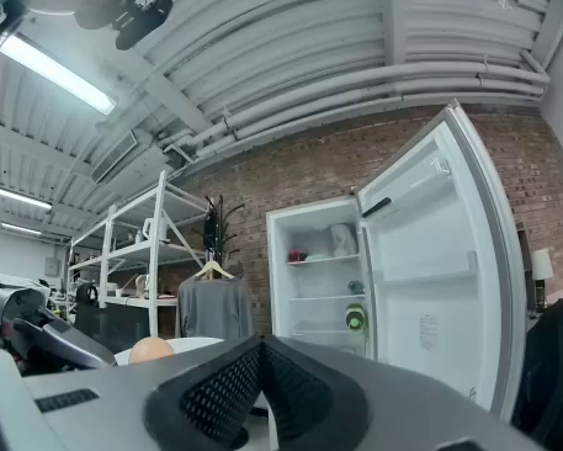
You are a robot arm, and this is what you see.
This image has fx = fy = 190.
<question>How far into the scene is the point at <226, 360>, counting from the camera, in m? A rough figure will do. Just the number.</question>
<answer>0.07</answer>
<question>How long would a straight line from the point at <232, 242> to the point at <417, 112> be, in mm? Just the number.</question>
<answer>2089</answer>
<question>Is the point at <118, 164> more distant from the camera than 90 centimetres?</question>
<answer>yes</answer>
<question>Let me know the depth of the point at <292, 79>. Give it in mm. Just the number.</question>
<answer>1574</answer>
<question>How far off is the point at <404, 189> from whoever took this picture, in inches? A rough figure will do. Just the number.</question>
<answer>21</answer>
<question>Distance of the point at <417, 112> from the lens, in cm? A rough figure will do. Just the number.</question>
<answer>141</answer>
